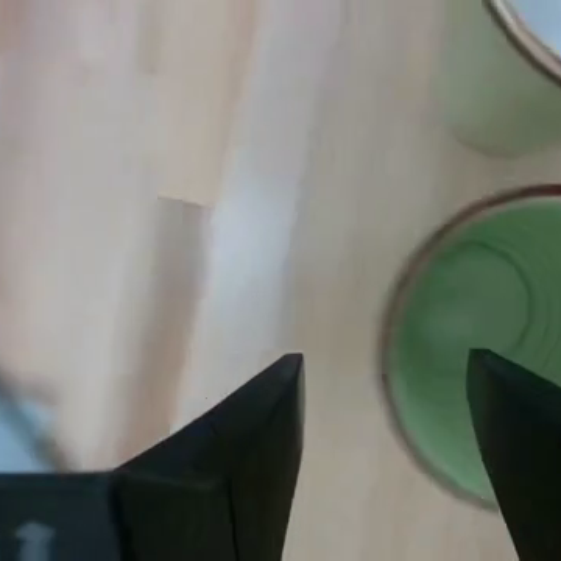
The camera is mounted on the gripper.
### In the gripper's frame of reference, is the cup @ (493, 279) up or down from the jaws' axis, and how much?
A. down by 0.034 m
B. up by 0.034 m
A. down by 0.034 m

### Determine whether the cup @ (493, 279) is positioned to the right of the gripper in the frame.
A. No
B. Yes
B. Yes

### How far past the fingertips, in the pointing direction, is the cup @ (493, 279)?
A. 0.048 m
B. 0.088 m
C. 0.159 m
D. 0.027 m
C. 0.159 m

